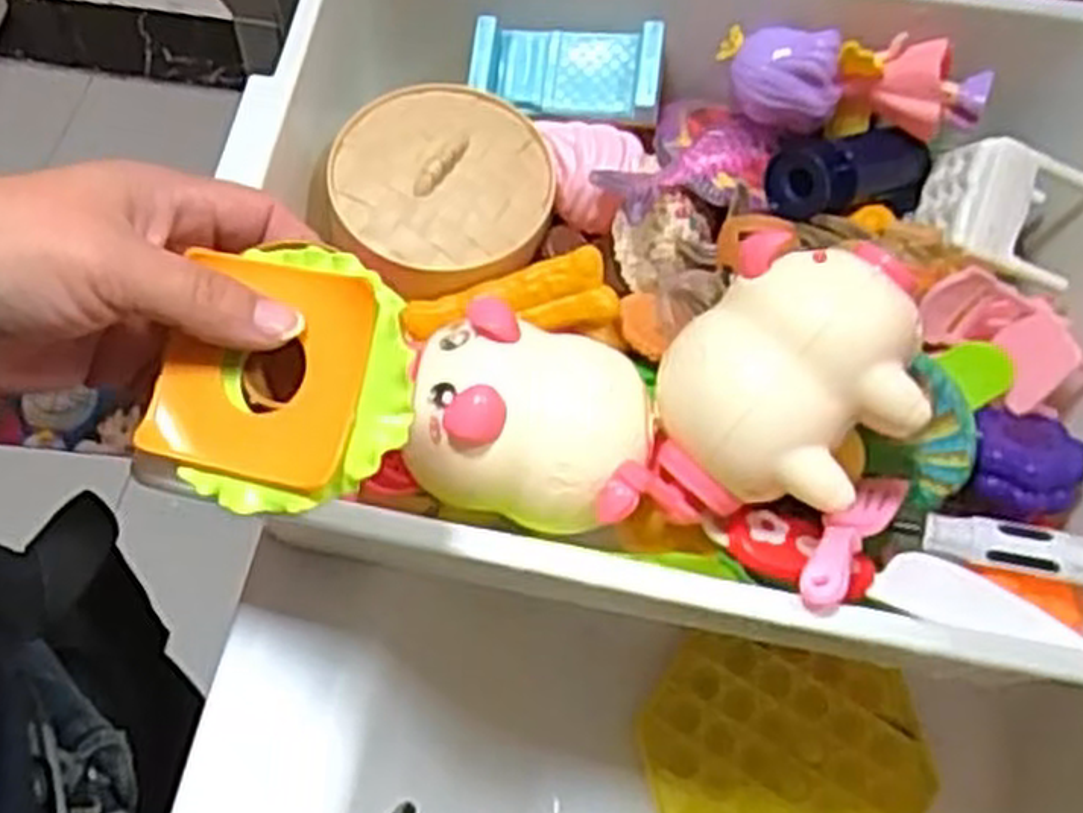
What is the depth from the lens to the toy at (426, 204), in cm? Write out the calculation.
Opposite edges: (325, 191), (556, 191)
Actual size parallel to the image plane ≈ 9.9 cm
Apparent size = 556 - 325 = 231 px
Focal length ≈ 1130 px
Depth = focal length · actual size / apparent size = 1130 · 9.9 / 231 = 48.4 cm
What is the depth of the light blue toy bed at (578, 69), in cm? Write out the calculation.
Opposite edges: (468, 67), (662, 72)
Actual size parallel to the image plane ≈ 8.9 cm
Apparent size = √((662 - 468)² + (72 - 67)²) = 194 px
Depth = focal length · actual size / apparent size = 1130 · 8.9 / 194 = 51.8 cm
